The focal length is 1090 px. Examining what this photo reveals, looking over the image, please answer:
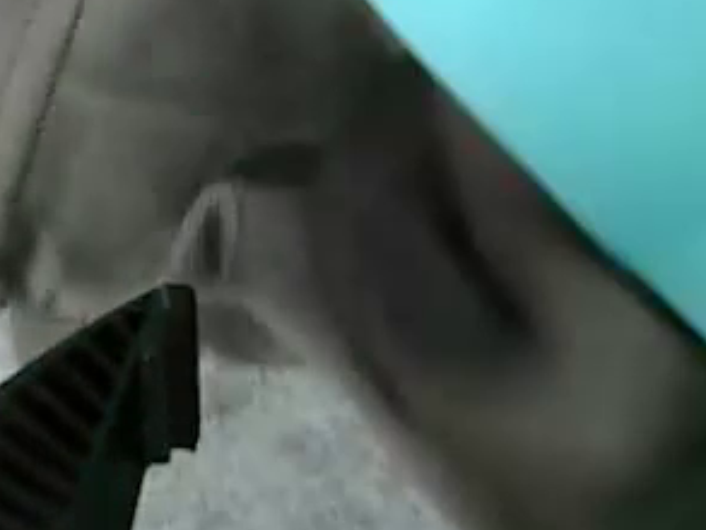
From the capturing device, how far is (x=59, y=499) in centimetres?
9.6

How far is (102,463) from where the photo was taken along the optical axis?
10.4 centimetres

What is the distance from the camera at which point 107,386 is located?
111 millimetres

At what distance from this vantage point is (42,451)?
0.100 meters

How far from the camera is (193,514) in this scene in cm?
20.7

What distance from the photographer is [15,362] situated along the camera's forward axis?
0.185 m

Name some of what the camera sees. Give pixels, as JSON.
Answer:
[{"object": "dark shirt", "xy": [292, 203]}]
